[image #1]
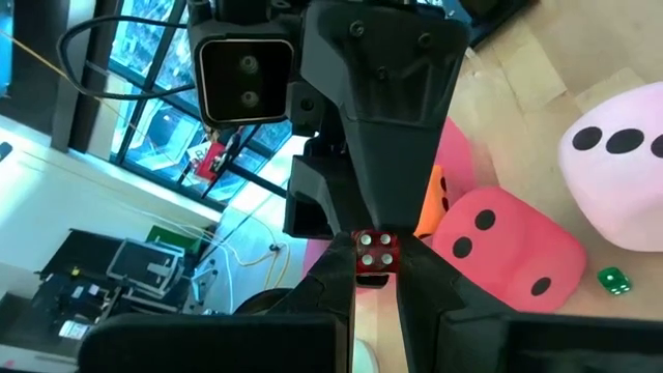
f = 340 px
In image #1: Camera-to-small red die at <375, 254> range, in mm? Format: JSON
{"answer_mm": 108}
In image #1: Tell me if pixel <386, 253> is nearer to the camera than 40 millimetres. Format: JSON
{"answer": false}
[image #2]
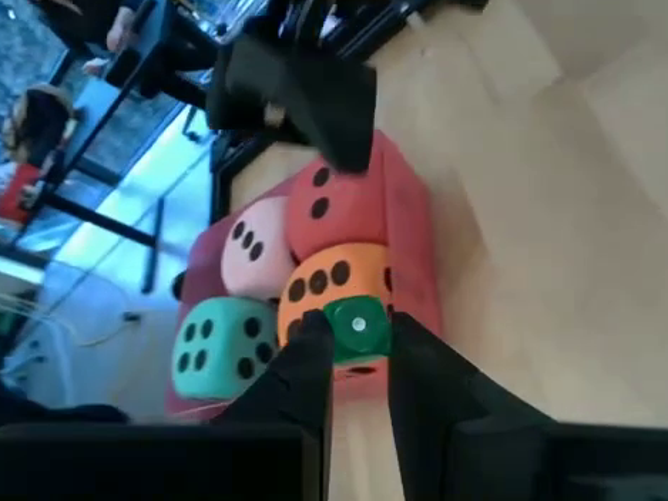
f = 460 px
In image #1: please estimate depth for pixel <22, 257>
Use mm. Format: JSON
{"answer_mm": 2535}
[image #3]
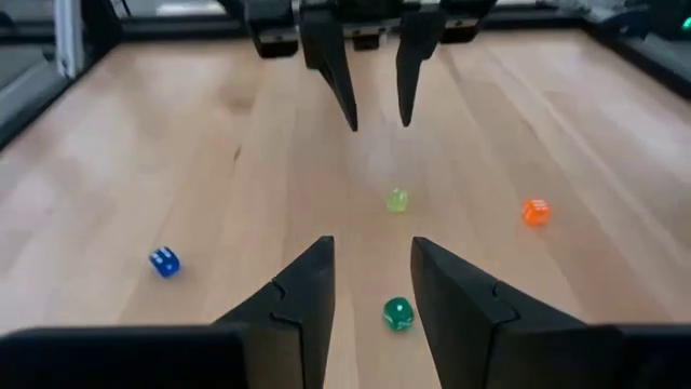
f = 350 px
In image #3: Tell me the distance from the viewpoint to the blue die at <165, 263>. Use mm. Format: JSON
{"answer_mm": 229}
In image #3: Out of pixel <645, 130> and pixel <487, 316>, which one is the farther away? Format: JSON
{"answer": "pixel <645, 130>"}
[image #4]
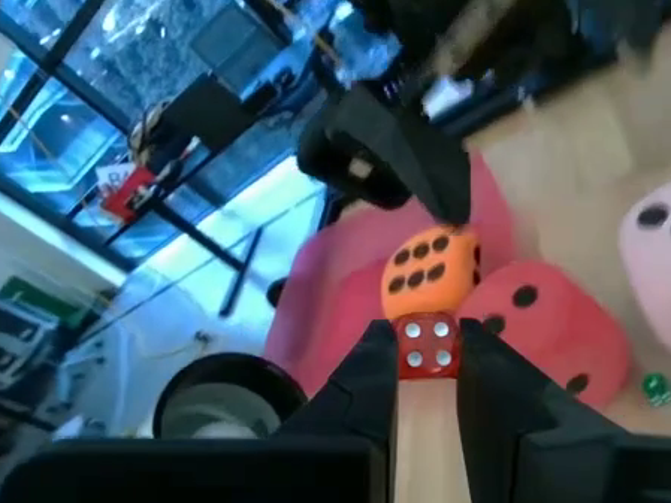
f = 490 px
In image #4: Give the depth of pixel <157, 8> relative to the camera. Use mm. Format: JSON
{"answer_mm": 2956}
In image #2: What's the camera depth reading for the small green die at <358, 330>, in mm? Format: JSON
{"answer_mm": 106}
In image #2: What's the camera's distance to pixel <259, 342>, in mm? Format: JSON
{"answer_mm": 385}
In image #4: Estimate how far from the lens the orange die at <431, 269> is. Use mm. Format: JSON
{"answer_mm": 413}
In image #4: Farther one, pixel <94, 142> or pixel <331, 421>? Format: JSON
{"answer": "pixel <94, 142>"}
